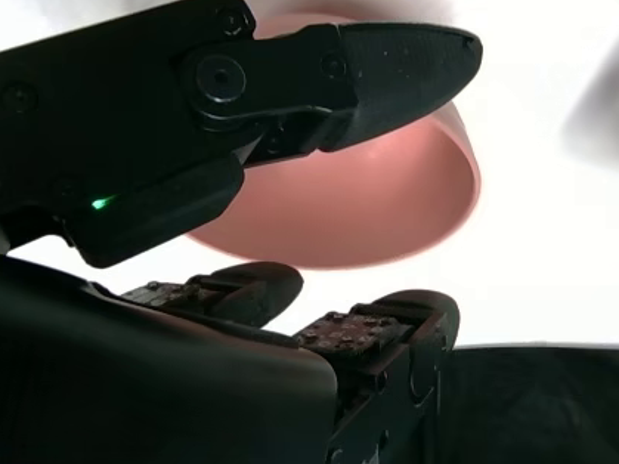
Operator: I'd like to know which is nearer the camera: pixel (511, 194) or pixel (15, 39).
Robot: pixel (15, 39)
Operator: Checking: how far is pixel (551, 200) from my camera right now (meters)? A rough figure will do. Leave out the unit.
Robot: 0.33
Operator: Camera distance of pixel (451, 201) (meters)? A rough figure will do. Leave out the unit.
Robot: 0.26
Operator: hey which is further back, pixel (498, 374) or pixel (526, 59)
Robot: pixel (498, 374)
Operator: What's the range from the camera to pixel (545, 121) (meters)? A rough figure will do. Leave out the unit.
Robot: 0.27
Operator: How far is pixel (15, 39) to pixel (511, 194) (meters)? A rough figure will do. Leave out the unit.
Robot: 0.25
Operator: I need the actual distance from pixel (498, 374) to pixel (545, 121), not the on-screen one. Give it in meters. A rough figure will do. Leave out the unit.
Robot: 0.66
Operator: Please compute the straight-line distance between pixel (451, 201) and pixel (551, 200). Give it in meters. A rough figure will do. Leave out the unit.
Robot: 0.10
